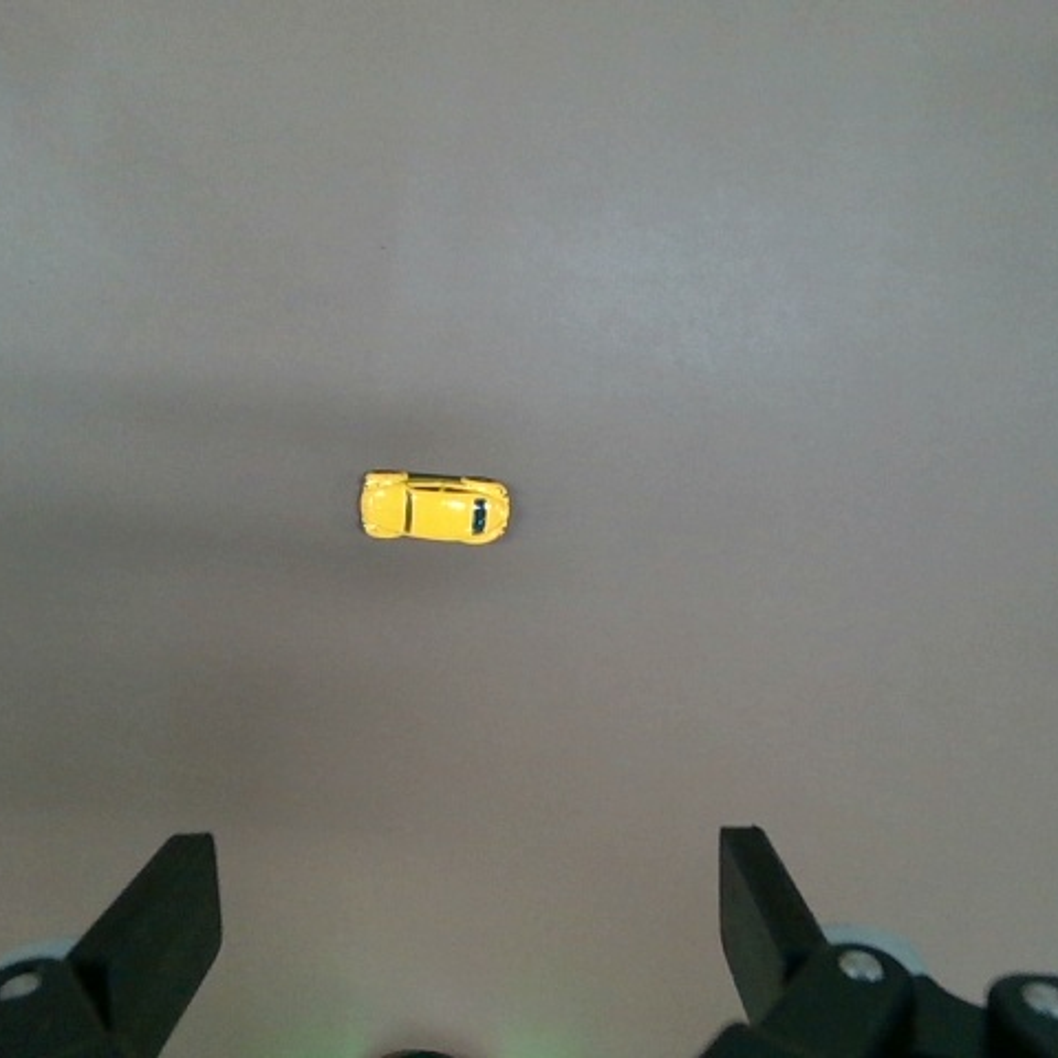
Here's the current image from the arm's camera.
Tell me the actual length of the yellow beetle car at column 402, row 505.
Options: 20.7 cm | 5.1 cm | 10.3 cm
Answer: 10.3 cm
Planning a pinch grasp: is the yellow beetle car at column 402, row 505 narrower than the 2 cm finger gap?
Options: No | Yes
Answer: No
